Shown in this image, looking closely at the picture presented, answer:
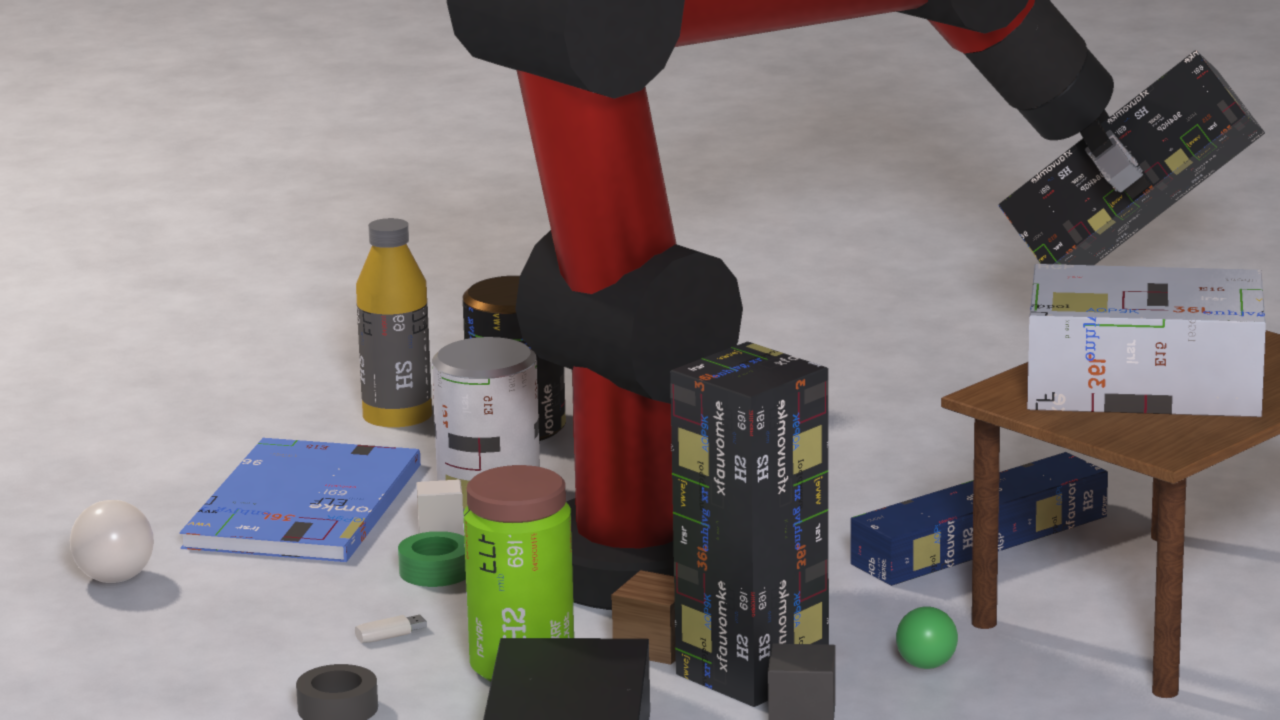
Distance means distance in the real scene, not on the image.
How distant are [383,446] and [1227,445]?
0.695 m

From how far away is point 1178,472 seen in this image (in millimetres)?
2176

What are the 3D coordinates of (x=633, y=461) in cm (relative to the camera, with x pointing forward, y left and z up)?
(237.6, 0.4, -6.7)

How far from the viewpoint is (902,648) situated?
2285 millimetres

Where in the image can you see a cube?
(647, 613)

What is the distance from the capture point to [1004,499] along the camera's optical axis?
2.461m

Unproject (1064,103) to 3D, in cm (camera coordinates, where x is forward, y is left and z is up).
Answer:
(263.3, -31.2, 18.9)

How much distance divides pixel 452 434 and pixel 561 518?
0.938ft

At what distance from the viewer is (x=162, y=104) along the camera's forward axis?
350.4cm

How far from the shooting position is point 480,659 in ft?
7.496

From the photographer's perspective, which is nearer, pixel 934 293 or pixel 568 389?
pixel 568 389

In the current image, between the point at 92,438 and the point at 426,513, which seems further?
the point at 92,438

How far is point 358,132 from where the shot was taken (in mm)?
3405

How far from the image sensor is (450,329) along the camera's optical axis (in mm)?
2898

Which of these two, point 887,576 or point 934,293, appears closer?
point 887,576

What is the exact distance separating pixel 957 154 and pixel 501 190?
1.395 feet

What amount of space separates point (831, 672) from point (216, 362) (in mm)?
803

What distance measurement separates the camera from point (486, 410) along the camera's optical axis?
98.89 inches
